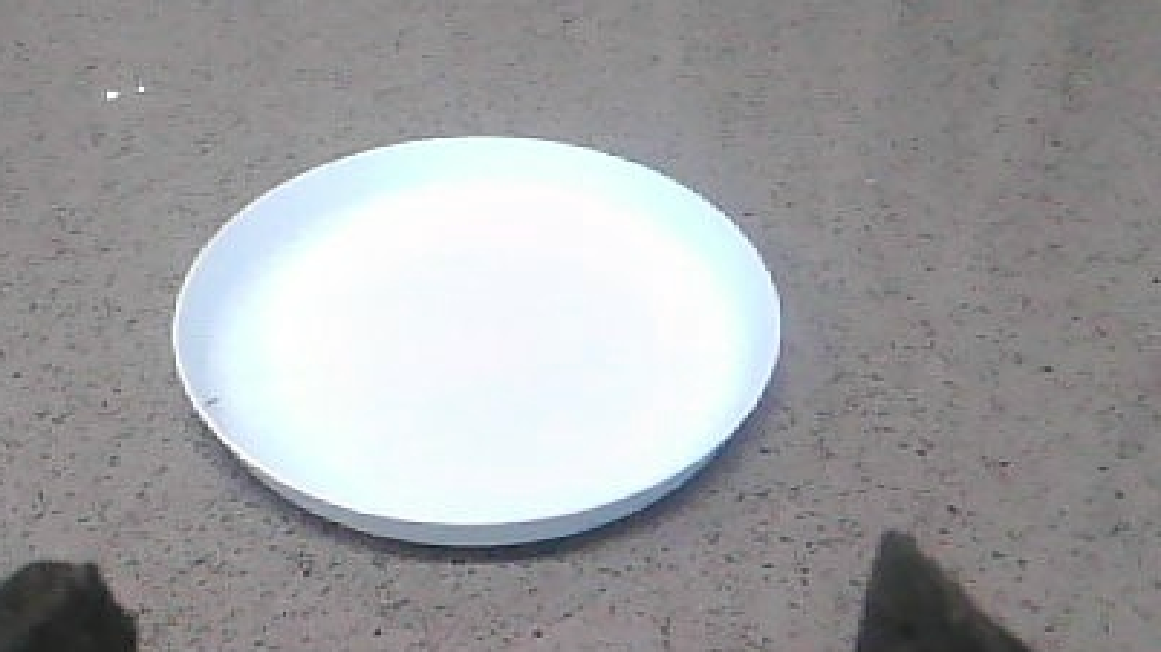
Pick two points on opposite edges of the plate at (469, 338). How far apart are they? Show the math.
Actual size ≈ 17.9 cm
Opposite edges: (174, 341), (778, 341)
Size in pixels = 778 − 174 = 604 px
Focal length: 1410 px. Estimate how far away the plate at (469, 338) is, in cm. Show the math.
Distance = focal length × actual size / size in pixels = 1410 × 17.9 / 604 = 41.8 cm
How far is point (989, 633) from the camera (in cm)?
9.6
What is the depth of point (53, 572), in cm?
10.5
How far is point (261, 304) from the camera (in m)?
0.456
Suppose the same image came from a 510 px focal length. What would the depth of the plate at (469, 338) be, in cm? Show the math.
Distance = focal length × actual size / size in pixels = 510 × 17.9 / 604 = 15.1 cm
